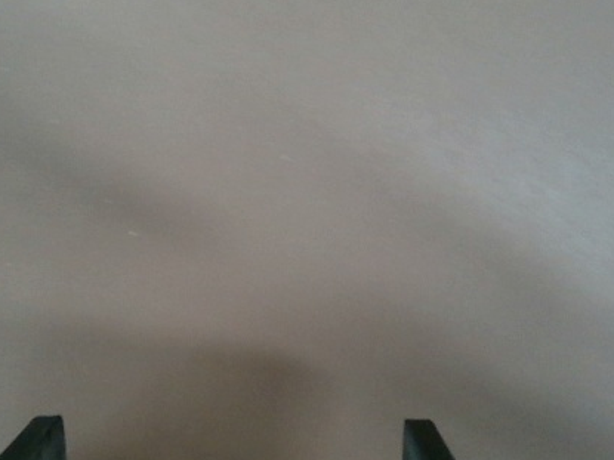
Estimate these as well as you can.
Operator: From where this photo was taken, how far away is pixel (348, 197) (inches)? Roughly is fine. Return JSON.
Robot: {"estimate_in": 14}
Operator: In terms of depth, which comes first from the camera: pixel (249, 108) or pixel (514, 404)? Return JSON.
Robot: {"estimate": "pixel (249, 108)"}
Operator: What's the range from the camera to pixel (264, 343) (inches)? Roughly is fine. Return JSON.
Robot: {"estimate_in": 15}
Operator: How far away from the viewer does pixel (460, 351) sit (inches)? Roughly is fine. Return JSON.
Robot: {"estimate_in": 15}
